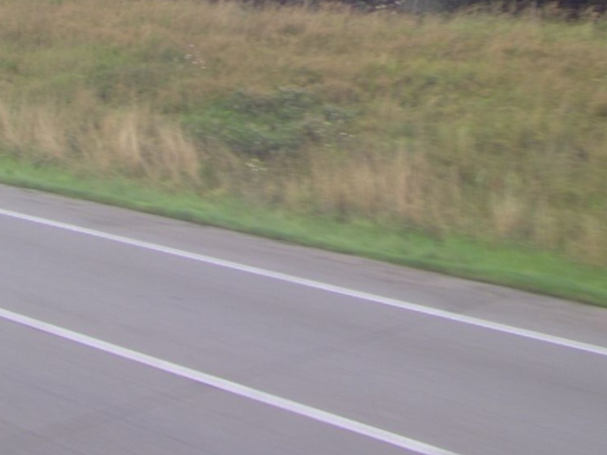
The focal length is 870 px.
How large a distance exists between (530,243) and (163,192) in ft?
24.6

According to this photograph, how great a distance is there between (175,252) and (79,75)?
49.1ft

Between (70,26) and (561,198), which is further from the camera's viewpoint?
(70,26)

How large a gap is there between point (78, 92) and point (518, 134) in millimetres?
11562

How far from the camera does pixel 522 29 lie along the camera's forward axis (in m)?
23.5

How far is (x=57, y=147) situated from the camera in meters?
19.8

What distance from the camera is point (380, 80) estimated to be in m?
21.0

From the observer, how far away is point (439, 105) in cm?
2006

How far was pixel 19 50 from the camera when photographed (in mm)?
28044

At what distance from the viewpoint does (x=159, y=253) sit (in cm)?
1006

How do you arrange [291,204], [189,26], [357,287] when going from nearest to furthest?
[357,287], [291,204], [189,26]

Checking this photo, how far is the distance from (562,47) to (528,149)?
602cm

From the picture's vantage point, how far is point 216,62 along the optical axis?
2371cm

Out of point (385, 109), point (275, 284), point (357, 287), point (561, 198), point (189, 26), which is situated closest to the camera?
point (275, 284)

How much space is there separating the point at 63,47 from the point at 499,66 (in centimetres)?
1390

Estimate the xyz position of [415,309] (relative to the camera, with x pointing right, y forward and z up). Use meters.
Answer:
(1.11, 8.83, -0.77)

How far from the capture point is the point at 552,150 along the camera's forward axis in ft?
56.5

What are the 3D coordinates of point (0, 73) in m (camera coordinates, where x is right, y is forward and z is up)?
(-8.99, 25.29, 4.36)

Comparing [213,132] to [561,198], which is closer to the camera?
[561,198]

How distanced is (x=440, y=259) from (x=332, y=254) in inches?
59.8

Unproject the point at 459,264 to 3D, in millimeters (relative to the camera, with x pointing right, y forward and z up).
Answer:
(2060, 11774, -455)

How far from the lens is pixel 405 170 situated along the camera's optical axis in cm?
1645

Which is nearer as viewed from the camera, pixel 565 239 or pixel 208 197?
pixel 565 239
